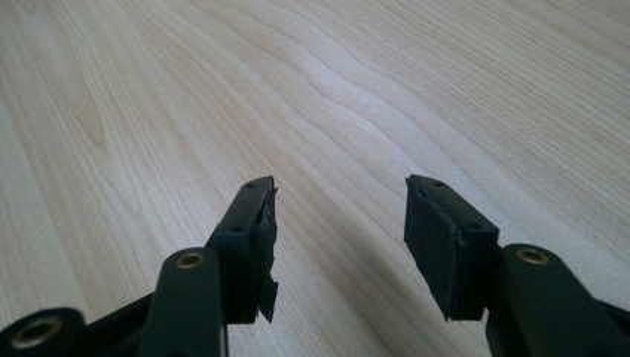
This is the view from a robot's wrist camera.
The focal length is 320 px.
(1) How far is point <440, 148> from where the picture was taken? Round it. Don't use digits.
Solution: Six inches
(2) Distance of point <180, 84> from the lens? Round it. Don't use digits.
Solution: Seven inches
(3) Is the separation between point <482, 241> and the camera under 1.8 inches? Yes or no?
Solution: No
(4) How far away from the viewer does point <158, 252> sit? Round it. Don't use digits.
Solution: Six inches
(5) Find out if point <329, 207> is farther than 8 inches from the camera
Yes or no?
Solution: No
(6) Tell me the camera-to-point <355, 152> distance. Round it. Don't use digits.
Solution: Six inches
